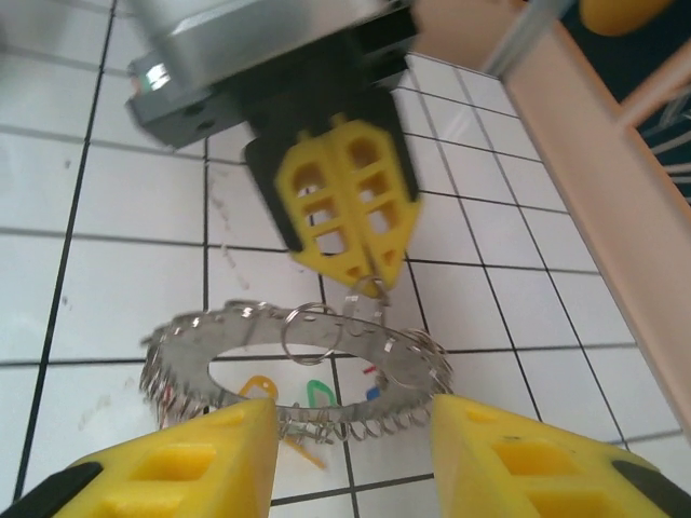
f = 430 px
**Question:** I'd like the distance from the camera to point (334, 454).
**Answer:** 31.0 cm

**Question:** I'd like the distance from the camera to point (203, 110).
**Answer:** 13.0 cm

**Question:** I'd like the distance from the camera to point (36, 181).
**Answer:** 33.3 cm

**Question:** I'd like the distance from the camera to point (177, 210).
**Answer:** 36.8 cm

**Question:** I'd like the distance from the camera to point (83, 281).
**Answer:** 30.7 cm

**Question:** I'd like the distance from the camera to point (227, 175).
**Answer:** 40.9 cm

